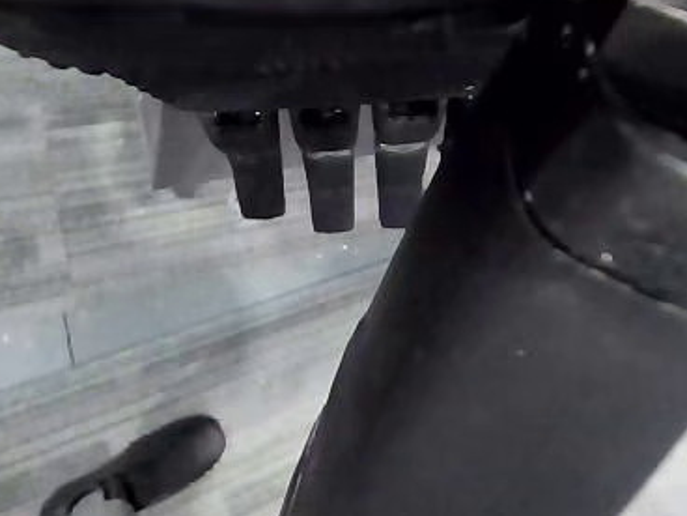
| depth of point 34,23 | 0.06 metres |
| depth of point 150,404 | 0.67 metres |
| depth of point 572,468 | 0.07 metres |
